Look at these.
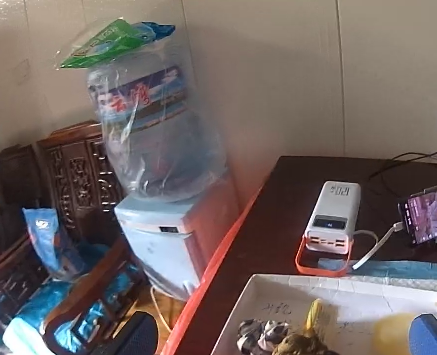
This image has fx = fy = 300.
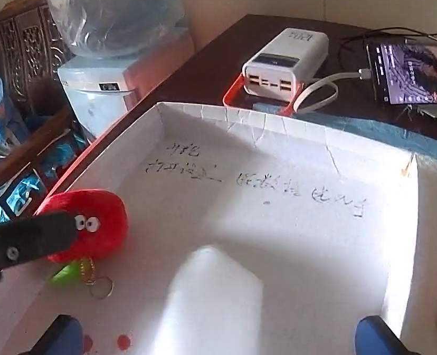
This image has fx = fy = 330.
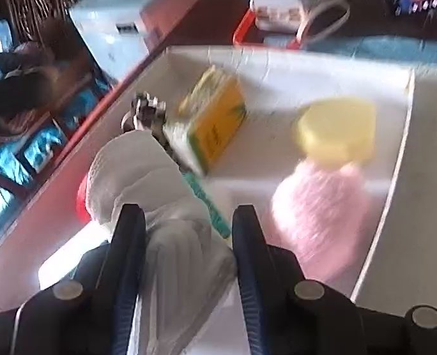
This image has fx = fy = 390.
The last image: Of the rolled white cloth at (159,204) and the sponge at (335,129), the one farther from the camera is the sponge.
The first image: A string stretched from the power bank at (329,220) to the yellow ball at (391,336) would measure 0.213 m.
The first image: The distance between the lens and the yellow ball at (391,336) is 0.249 m.
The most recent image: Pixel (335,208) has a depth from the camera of 0.221 m.
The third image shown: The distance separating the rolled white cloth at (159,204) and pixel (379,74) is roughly 0.226 m.
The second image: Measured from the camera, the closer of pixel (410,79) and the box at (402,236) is the box at (402,236).
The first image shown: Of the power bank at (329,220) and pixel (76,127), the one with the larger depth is pixel (76,127).
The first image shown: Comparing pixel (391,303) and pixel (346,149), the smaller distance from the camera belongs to pixel (391,303).
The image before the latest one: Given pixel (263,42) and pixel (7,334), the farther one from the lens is pixel (263,42).
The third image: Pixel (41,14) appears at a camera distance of 1.142 m.
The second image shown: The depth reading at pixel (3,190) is 0.750 m.
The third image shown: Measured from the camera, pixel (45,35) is 1.191 m away.
